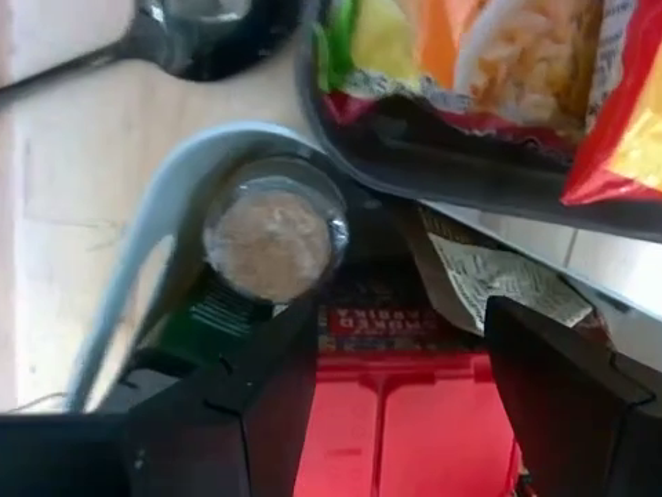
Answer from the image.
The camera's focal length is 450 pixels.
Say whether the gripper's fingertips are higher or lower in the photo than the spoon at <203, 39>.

Lower.

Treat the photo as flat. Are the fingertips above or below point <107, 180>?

Below.

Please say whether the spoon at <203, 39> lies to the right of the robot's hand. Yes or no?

No.

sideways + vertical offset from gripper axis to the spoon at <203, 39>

Left 0.062m, up 0.067m.

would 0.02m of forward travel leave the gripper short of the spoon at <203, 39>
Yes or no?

Yes.

